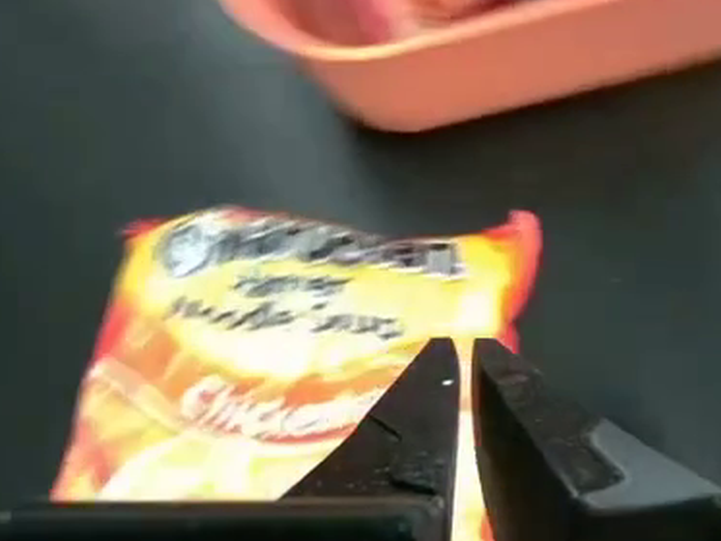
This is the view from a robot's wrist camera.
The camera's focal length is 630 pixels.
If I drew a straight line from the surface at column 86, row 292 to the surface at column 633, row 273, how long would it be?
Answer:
7.4 inches.
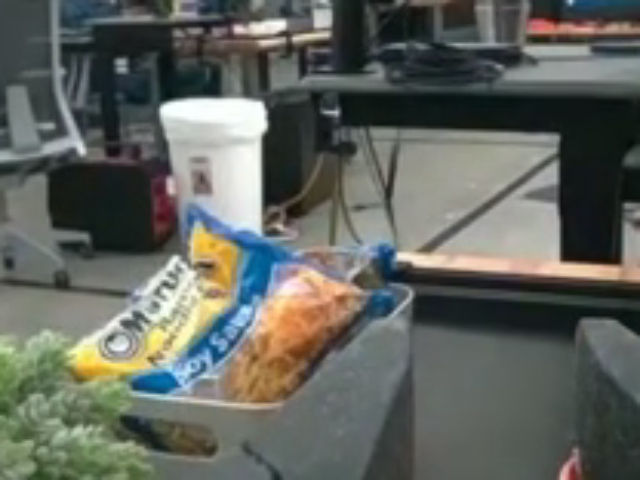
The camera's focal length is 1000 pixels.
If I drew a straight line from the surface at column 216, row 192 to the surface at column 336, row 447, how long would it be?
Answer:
160.6 inches.
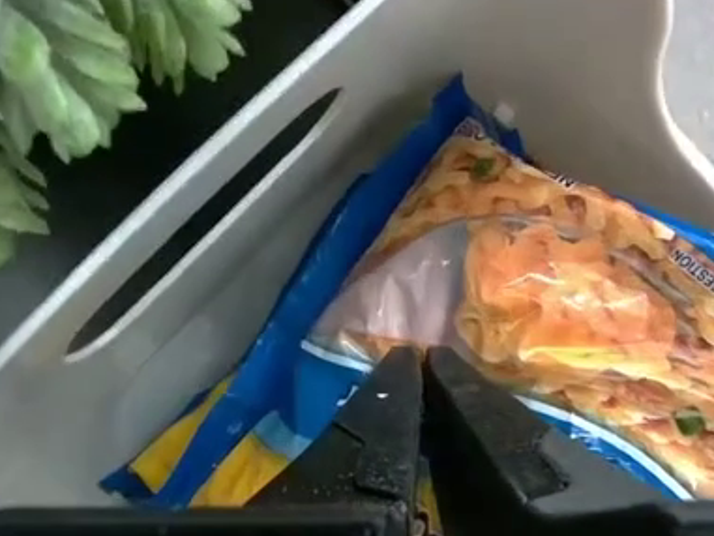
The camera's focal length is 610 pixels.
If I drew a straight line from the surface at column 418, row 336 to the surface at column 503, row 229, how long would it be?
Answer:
1.1 inches.
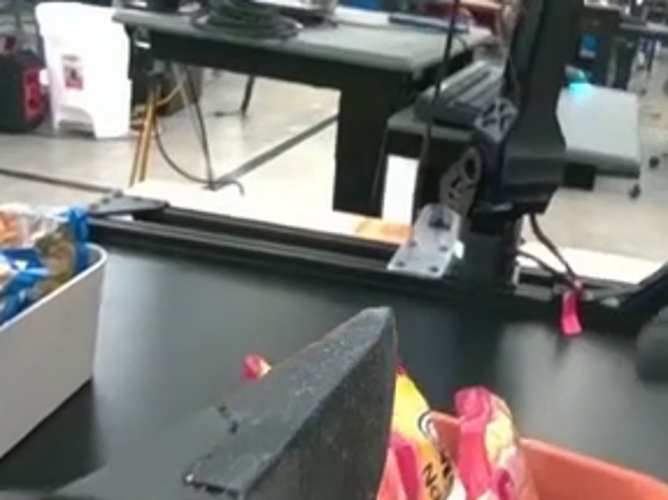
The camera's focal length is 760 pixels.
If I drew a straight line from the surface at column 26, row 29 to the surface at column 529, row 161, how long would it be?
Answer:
155.2 inches.
